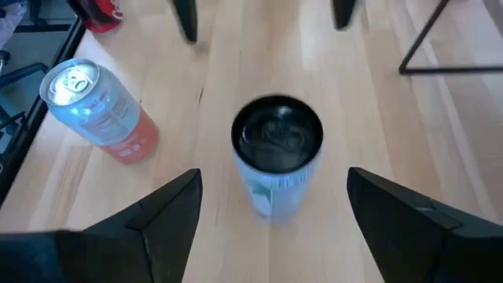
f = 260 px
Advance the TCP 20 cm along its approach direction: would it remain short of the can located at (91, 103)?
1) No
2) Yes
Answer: 1) No
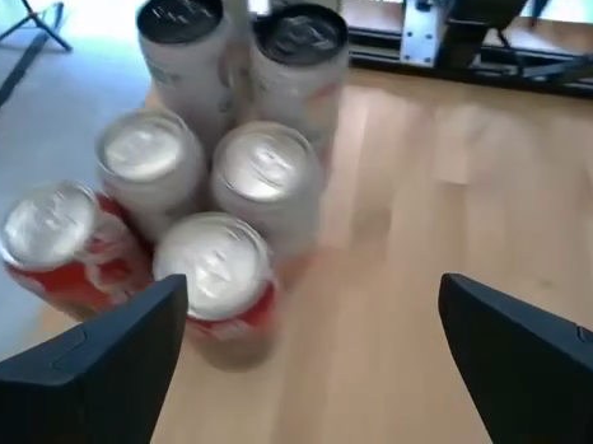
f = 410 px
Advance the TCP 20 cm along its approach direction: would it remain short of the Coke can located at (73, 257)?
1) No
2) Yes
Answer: 1) No
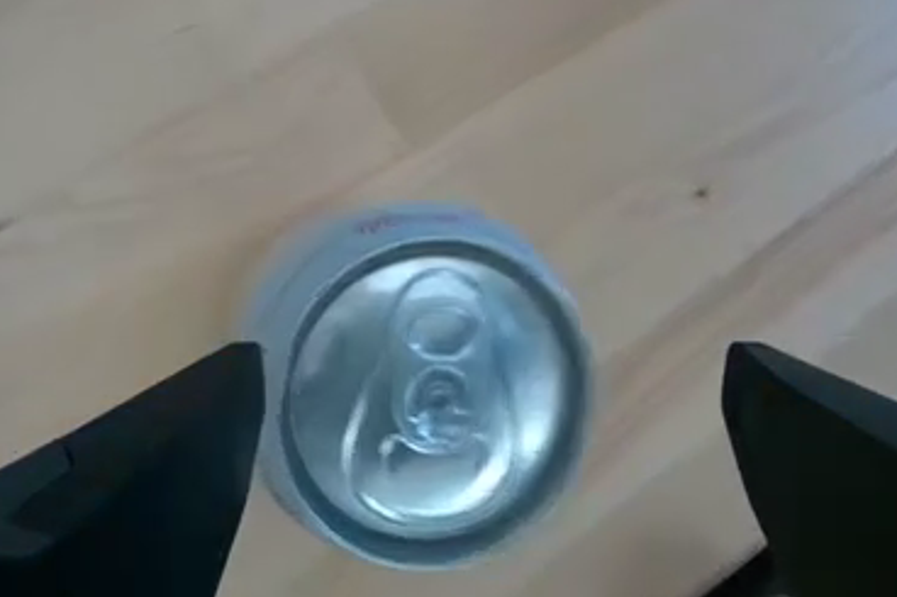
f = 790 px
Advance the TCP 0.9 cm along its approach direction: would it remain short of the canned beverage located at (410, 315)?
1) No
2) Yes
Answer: 2) Yes
